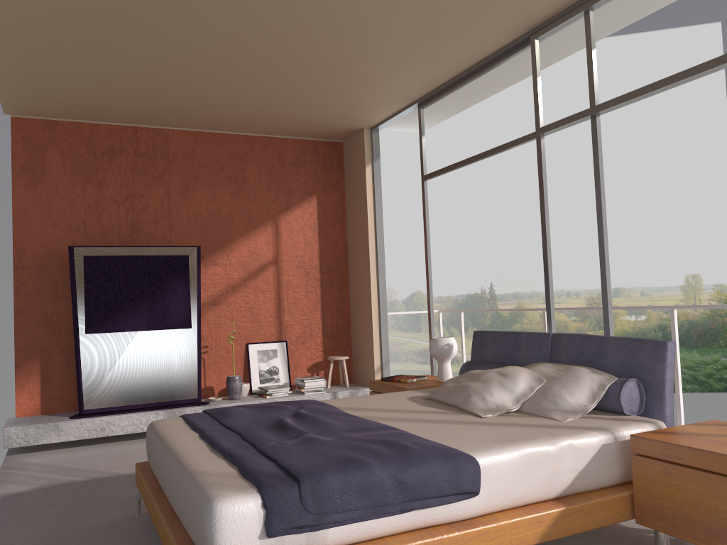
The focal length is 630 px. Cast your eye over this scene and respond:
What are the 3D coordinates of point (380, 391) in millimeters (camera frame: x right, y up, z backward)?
(137, -939, -4972)

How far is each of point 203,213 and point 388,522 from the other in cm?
504

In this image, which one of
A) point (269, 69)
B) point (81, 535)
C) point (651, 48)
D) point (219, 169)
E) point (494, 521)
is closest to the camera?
point (494, 521)

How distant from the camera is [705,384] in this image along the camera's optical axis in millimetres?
21379

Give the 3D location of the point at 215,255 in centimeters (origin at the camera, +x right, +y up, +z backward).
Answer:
(-160, 19, -682)

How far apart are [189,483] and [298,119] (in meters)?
4.86

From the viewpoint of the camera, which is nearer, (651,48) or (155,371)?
(155,371)

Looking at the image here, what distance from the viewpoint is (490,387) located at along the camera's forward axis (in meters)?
3.52

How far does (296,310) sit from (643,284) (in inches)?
716

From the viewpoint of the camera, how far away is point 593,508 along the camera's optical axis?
271cm

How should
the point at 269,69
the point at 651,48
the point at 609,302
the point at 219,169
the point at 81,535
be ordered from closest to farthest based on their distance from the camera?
the point at 81,535 → the point at 609,302 → the point at 269,69 → the point at 219,169 → the point at 651,48

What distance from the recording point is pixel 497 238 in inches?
916

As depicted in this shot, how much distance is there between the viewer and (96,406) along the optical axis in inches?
227

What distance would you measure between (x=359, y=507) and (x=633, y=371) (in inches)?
71.8

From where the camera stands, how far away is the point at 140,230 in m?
6.50

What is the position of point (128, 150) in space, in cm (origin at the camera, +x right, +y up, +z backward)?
(-243, 126, -650)

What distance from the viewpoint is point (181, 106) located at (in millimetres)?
6016

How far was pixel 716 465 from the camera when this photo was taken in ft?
7.92

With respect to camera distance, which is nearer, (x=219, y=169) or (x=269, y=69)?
(x=269, y=69)

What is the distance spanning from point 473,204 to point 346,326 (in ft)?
55.7

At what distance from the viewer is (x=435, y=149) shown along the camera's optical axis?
78.5ft

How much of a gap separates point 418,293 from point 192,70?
757 inches

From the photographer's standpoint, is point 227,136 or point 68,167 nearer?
point 68,167
